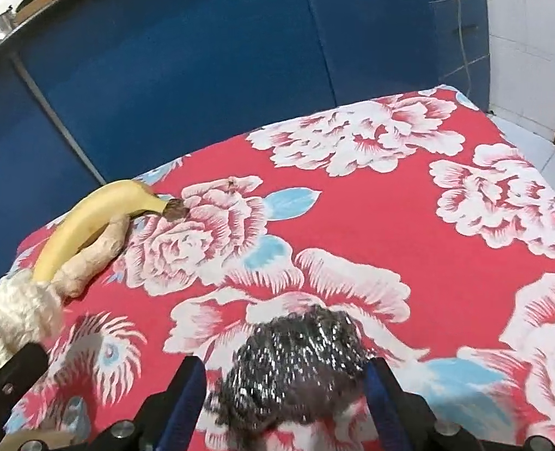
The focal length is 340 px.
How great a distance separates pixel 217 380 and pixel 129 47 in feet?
1.534

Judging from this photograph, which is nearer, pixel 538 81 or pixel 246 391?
pixel 246 391

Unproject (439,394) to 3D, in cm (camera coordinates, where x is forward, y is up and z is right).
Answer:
(11.4, -6.7, 6.7)

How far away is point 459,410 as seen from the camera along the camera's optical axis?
10.5 centimetres

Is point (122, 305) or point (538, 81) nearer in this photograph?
point (122, 305)

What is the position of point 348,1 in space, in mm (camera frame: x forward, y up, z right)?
(557, 461, 136)

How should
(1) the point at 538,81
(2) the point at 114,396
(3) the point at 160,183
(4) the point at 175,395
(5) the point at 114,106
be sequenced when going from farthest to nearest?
(1) the point at 538,81
(5) the point at 114,106
(3) the point at 160,183
(2) the point at 114,396
(4) the point at 175,395

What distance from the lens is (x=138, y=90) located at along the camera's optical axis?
1.476ft

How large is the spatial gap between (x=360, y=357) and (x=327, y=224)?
10.1 cm

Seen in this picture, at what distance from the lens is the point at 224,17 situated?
46.1cm

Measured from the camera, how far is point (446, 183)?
193 mm

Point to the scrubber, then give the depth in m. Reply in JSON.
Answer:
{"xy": [296, 370], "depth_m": 0.107}

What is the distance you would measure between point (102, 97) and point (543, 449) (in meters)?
0.552

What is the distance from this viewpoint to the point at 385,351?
5.32 inches

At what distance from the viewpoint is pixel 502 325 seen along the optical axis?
123 mm

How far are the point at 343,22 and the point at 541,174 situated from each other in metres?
0.790

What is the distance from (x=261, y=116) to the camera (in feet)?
1.951

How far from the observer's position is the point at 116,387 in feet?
0.542
